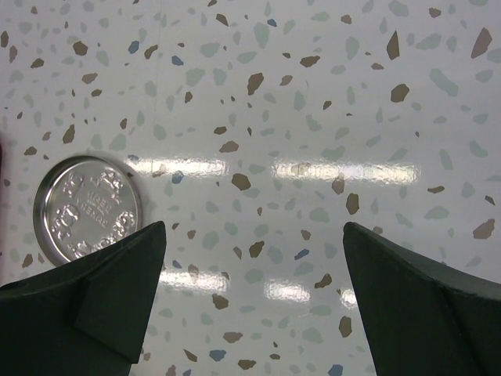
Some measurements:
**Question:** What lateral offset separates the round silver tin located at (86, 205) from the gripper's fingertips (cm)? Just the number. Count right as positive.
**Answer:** -19.5

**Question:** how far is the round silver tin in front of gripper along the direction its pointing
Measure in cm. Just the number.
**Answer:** 13.2

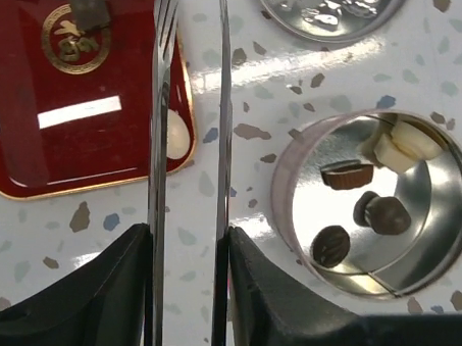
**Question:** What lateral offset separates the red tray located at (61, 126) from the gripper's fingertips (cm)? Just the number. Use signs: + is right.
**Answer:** -11.0

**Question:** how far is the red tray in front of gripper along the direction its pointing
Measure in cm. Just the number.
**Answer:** 15.8

